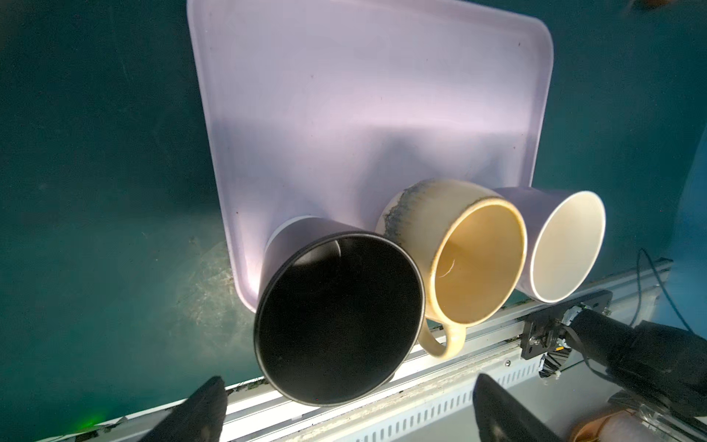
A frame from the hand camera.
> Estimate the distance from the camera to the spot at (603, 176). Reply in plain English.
In camera coordinates, the spot at (603, 176) has a depth of 33.5 cm.
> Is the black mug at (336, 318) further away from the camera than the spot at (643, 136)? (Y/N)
N
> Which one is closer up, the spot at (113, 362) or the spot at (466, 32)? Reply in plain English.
Of the spot at (113, 362) and the spot at (466, 32), the camera is closer to the spot at (113, 362).
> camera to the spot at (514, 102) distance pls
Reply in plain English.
In camera coordinates, the spot at (514, 102) has a depth of 24.6 cm.
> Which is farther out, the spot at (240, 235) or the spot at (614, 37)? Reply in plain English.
Of the spot at (240, 235) and the spot at (614, 37), the camera is farther from the spot at (614, 37).
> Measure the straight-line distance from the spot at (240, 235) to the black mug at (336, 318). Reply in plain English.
Going straight from the spot at (240, 235) to the black mug at (336, 318) covers 9.1 cm.
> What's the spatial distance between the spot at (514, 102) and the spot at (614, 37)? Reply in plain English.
In the real scene, the spot at (514, 102) and the spot at (614, 37) are separated by 15.6 cm, point to point.
